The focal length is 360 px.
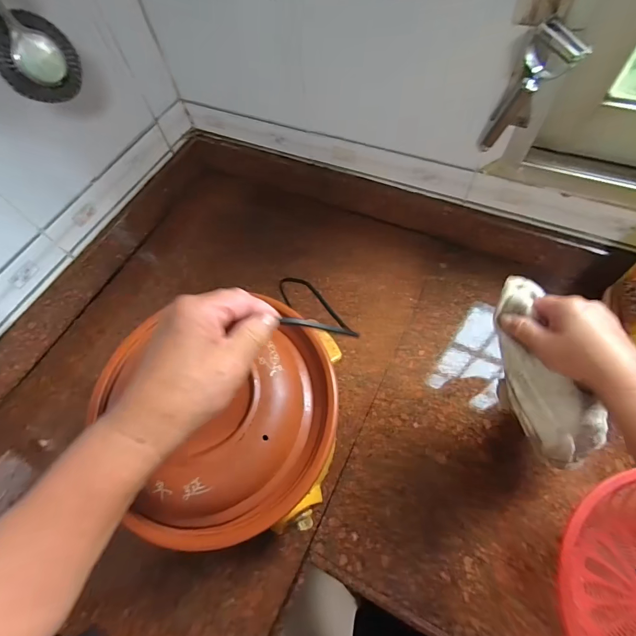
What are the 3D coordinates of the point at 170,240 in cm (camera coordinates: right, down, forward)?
(-31.0, -16.4, 74.4)

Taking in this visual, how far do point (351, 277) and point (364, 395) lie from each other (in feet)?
0.73

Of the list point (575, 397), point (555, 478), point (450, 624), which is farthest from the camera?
point (555, 478)

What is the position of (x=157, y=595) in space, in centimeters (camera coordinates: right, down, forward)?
(-21.5, 37.2, 48.2)

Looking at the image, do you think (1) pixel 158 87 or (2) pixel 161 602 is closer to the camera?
(2) pixel 161 602

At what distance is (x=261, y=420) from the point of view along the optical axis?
0.33m

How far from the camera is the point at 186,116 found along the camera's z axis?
742 mm

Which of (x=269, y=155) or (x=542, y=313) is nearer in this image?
(x=542, y=313)

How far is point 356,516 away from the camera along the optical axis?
1.647 feet

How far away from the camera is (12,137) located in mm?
504

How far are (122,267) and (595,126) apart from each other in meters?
1.09

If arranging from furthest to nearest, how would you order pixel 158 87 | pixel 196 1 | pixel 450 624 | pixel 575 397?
1. pixel 158 87
2. pixel 196 1
3. pixel 450 624
4. pixel 575 397

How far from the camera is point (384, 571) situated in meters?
0.47

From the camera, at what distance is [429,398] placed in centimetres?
56.5

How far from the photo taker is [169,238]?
29.31 inches

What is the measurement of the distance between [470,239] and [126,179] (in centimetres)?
65.7

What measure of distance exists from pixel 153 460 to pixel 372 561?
0.41m

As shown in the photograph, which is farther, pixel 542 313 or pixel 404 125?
pixel 404 125

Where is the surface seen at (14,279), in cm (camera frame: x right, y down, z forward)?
(-49.0, -6.2, 57.0)

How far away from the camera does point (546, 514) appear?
48.4cm

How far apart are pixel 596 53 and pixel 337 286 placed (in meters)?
0.45

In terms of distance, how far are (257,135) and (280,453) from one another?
24.55 inches

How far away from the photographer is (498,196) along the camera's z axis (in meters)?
0.58
